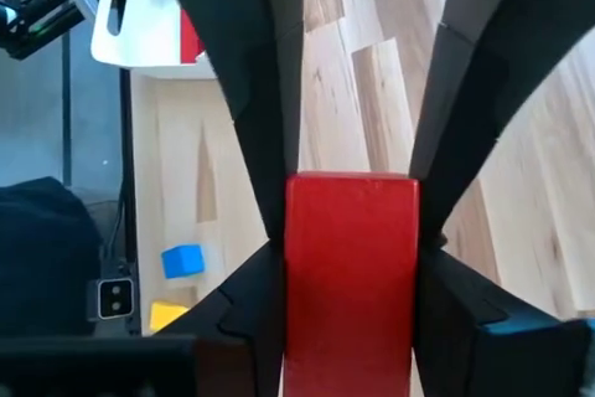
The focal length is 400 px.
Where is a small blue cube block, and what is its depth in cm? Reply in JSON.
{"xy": [182, 258], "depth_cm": 43.0}
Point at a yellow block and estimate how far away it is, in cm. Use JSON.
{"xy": [165, 312], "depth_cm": 45.3}
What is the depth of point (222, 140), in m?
0.46
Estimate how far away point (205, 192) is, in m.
0.46
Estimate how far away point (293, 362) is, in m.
0.09
